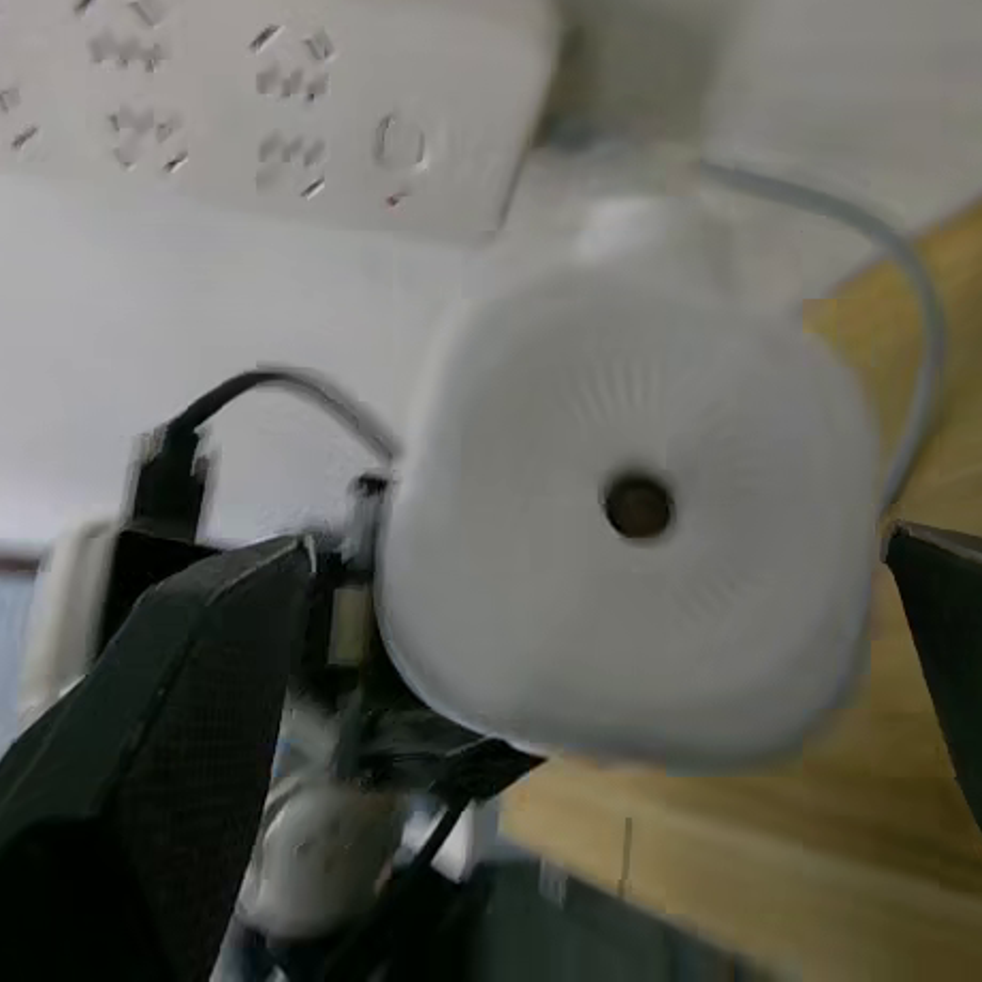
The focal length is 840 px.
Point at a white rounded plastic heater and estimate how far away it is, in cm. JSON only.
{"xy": [626, 564], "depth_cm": 9.6}
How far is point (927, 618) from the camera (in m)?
0.096
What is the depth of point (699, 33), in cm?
24.2
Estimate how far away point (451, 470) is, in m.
0.099
